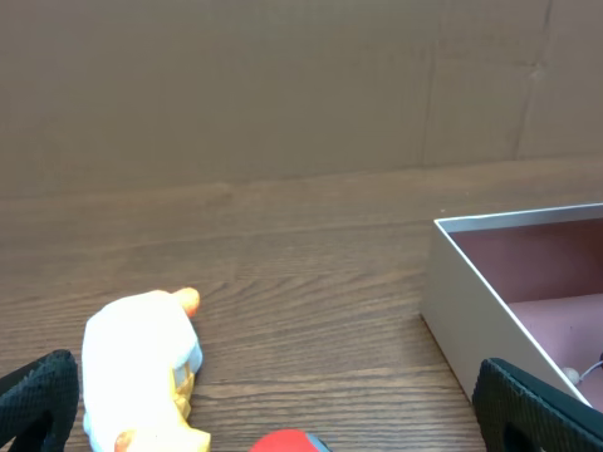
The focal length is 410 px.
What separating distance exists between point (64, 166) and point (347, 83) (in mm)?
420

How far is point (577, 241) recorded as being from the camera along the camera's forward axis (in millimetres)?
328

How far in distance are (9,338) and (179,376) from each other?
205 mm

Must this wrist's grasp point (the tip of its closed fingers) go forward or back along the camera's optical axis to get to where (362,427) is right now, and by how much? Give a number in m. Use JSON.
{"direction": "forward", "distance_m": 0.169}

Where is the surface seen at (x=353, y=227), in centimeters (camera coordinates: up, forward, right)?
(-0.2, 48.4, 6.0)

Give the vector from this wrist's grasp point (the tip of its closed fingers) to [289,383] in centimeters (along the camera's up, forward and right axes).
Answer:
(-8.0, 20.0, -0.3)

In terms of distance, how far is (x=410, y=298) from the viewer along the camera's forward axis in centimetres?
37.3

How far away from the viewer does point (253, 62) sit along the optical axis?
0.530 m

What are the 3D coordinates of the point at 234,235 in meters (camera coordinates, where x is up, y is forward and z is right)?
(-0.011, 0.480, -0.080)

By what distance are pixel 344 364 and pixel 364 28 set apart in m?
0.420

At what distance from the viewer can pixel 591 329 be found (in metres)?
0.328

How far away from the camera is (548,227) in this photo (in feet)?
1.039

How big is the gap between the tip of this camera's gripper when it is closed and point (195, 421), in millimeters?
211

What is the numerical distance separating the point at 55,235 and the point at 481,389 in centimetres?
53.4

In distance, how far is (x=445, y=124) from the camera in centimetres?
60.1

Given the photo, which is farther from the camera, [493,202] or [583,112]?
[583,112]

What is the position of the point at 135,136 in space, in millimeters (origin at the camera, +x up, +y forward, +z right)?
(127, 563, -235)

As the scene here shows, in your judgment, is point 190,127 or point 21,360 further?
point 190,127

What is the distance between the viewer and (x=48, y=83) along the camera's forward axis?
1.690 ft

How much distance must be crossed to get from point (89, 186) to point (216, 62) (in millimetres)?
266

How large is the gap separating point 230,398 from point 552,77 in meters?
0.596

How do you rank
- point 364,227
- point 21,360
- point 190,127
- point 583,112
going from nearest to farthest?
point 21,360 → point 364,227 → point 190,127 → point 583,112

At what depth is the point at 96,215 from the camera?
540 mm

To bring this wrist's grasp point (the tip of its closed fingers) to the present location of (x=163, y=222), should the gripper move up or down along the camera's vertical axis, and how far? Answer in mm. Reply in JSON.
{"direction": "up", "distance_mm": 38}

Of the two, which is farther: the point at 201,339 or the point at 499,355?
the point at 201,339

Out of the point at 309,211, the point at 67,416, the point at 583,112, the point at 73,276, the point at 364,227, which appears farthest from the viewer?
the point at 583,112

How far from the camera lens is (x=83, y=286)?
0.404 metres
